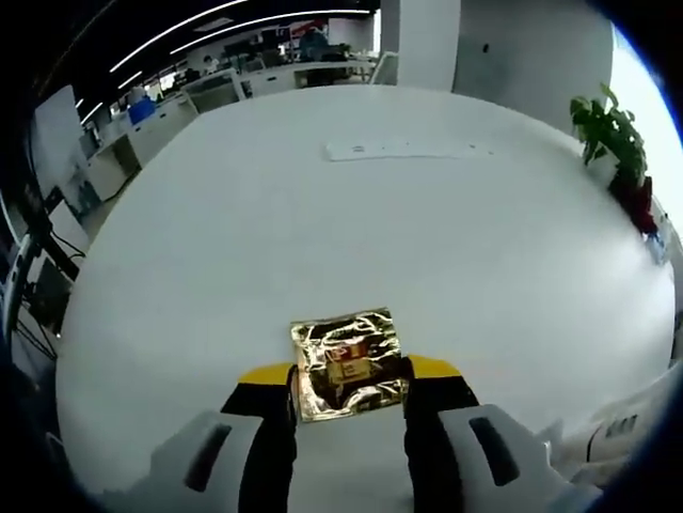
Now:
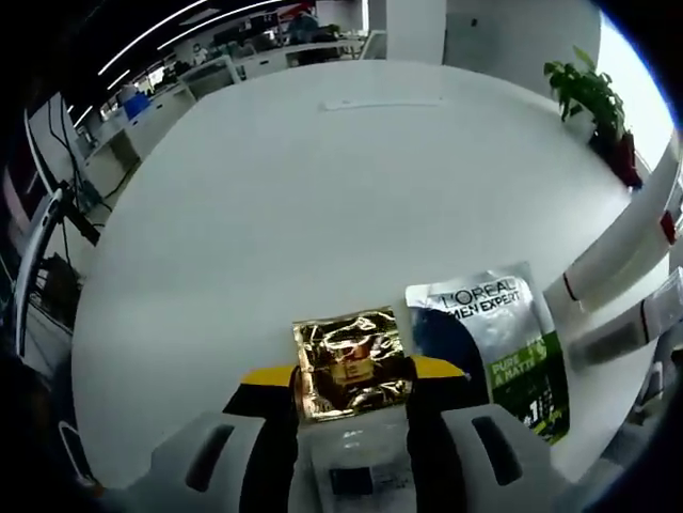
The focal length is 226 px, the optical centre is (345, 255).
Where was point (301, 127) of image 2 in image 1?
[295, 189]
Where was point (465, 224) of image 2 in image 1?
[502, 383]
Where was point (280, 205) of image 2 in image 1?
[259, 347]
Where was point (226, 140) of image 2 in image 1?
[203, 193]
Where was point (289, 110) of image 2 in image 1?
[284, 154]
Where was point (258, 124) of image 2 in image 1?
[243, 173]
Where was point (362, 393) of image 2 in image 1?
moved
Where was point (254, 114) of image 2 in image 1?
[242, 155]
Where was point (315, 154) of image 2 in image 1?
[311, 249]
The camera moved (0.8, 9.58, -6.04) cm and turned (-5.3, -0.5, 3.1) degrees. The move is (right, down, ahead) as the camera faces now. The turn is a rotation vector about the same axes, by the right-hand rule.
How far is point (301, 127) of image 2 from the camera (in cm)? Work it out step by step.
Same point in image 1: (295, 189)
Lens distortion: too large to triangulate
Depth ~ 28.4 cm
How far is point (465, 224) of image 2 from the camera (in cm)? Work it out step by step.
Same point in image 1: (502, 383)
Lens distortion: too large to triangulate
Depth ~ 17.1 cm
